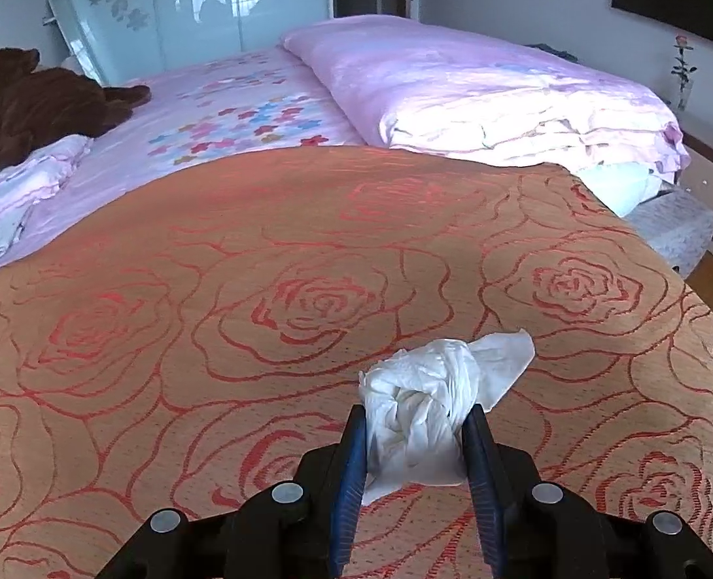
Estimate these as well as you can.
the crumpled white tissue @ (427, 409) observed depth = 10.5 cm
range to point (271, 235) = 26.6 cm
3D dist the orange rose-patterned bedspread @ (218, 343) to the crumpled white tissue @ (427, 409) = 12.9 cm
